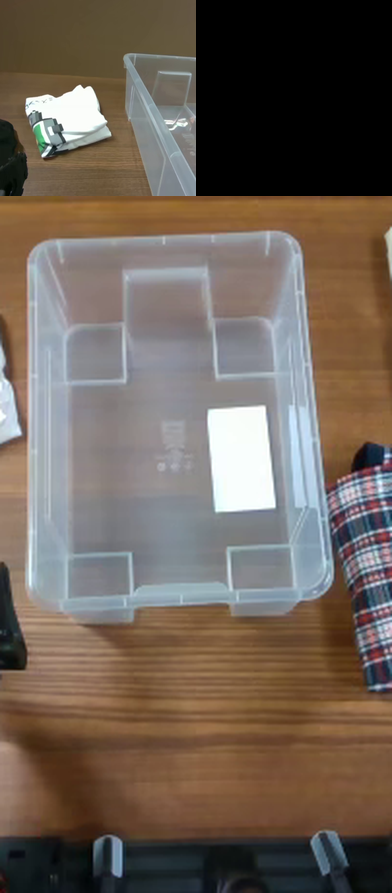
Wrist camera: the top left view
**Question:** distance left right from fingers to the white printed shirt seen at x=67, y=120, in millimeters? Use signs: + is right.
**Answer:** -89

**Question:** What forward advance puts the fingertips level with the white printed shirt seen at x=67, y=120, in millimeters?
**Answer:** 215

